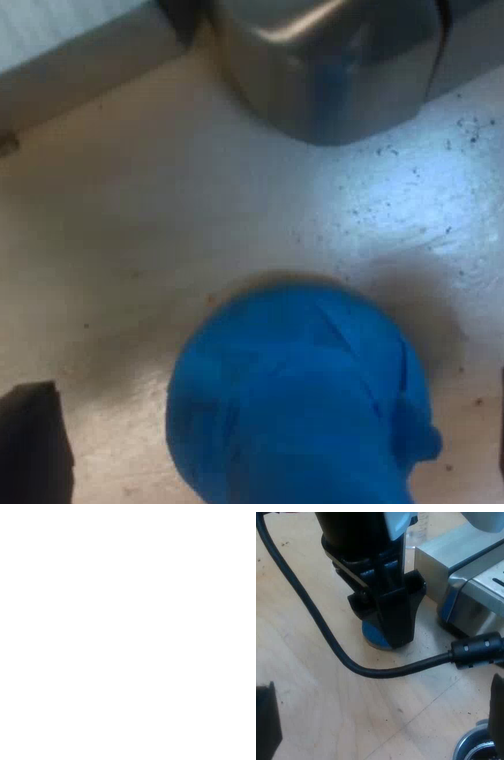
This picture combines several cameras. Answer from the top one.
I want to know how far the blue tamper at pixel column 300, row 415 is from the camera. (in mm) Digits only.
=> 99
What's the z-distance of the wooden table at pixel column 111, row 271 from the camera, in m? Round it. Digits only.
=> 0.14
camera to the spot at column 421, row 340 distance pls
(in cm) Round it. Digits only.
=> 14
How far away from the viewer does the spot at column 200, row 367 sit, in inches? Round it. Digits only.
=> 5
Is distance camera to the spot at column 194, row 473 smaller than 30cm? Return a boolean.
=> True
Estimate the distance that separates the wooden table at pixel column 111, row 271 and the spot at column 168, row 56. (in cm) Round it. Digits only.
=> 4
